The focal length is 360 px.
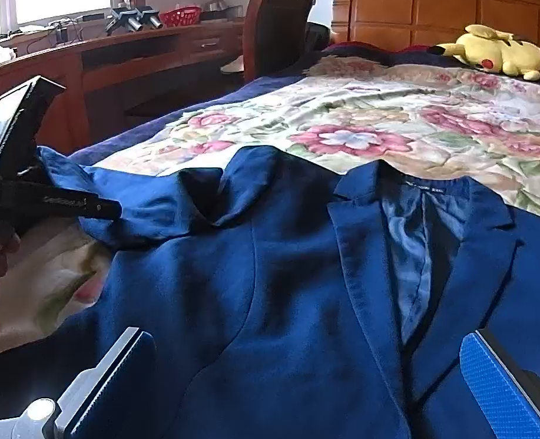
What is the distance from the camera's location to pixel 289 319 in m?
0.25

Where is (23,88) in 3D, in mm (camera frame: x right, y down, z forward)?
(-197, -103, 225)

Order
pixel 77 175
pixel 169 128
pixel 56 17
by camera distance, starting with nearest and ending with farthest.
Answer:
pixel 77 175 → pixel 169 128 → pixel 56 17

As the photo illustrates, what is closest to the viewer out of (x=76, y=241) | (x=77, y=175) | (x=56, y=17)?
(x=76, y=241)

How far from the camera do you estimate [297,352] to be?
218mm

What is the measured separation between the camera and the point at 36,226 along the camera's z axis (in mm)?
407

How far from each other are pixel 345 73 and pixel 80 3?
1.33 m

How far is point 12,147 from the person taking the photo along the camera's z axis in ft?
0.70

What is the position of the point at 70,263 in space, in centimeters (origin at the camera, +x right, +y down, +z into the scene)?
(-20.6, 4.3, 33.2)

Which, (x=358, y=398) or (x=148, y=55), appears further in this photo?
(x=148, y=55)

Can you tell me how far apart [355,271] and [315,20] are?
184.9cm

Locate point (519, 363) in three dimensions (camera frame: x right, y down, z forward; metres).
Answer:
(0.166, 0.097, 0.188)

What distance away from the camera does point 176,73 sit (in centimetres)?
153.8

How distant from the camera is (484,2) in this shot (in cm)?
122.8

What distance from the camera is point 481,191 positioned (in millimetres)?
361

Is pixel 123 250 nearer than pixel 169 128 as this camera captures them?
Yes

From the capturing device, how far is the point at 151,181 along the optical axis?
1.466 ft

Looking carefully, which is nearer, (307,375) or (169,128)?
(307,375)

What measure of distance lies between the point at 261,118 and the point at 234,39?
1146 millimetres

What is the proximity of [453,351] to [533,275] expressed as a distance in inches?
4.78

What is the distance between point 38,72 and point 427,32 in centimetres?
158.3

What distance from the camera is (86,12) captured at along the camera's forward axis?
1392 millimetres

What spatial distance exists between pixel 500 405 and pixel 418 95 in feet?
3.54
